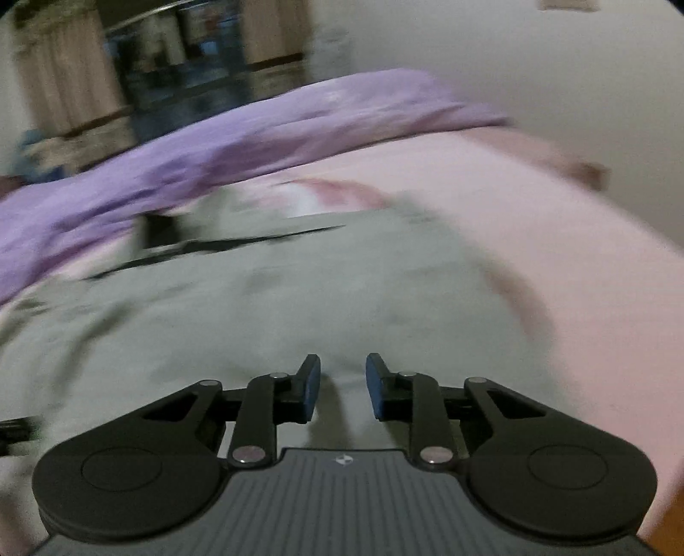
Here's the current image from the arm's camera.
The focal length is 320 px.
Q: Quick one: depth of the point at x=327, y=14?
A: I'd estimate 1.813 metres.
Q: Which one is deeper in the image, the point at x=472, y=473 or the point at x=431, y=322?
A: The point at x=431, y=322, by depth.
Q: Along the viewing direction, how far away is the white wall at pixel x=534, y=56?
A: Maybe 0.785 metres.
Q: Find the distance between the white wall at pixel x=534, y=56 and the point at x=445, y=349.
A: 1.262 metres
